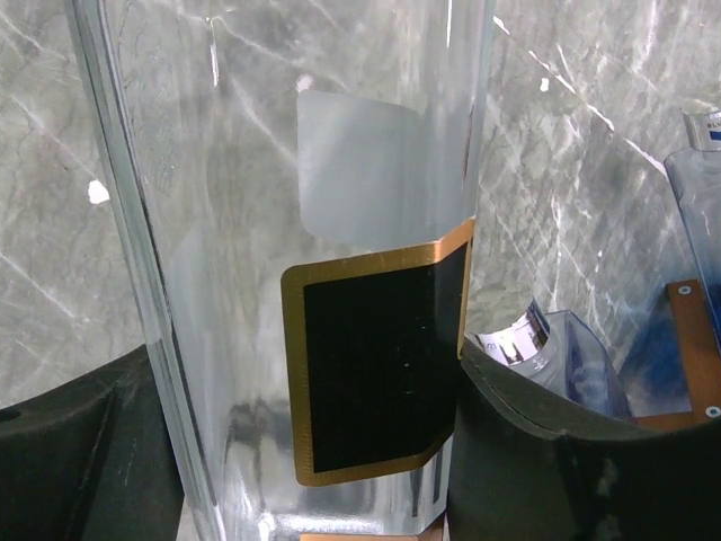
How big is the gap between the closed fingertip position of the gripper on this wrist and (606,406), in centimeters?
15.1

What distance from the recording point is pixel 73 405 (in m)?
0.08

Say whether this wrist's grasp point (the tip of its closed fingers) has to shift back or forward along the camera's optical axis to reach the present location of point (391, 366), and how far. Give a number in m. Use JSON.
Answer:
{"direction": "back", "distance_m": 0.054}

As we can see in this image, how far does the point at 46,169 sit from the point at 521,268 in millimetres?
263

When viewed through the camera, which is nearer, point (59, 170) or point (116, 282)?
point (59, 170)

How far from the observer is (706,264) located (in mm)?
269

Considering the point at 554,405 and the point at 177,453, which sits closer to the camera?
the point at 554,405

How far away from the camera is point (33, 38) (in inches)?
7.27

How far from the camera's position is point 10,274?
20.2cm

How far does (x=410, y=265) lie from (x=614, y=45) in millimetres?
284

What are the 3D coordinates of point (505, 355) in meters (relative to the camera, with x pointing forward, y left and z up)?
(0.214, -0.062, -0.037)

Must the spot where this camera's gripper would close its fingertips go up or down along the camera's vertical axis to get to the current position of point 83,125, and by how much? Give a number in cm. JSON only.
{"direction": "up", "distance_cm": 7.9}

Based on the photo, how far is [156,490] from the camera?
0.10 metres

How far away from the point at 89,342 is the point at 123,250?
4.7 cm

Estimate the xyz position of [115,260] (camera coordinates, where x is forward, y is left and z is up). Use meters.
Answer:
(0.218, 0.112, 0.004)

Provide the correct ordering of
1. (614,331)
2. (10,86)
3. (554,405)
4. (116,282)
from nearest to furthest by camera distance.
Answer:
(554,405), (10,86), (116,282), (614,331)

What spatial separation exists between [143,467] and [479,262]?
23.9cm

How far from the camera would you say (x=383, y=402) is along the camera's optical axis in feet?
0.32

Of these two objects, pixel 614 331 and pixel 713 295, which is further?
pixel 614 331

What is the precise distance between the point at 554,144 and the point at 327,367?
25.7 centimetres

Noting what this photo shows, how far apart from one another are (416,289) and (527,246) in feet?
0.79

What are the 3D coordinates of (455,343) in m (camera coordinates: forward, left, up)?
(0.102, -0.019, -0.015)

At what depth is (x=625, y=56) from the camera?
0.30 m

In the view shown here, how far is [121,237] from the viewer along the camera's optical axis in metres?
0.21

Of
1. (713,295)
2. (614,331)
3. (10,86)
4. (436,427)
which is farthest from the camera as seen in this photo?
(614,331)

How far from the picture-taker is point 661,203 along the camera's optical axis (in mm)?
347

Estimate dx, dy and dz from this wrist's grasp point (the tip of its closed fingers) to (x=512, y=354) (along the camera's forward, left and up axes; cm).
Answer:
(6.5, -7.9, -1.8)
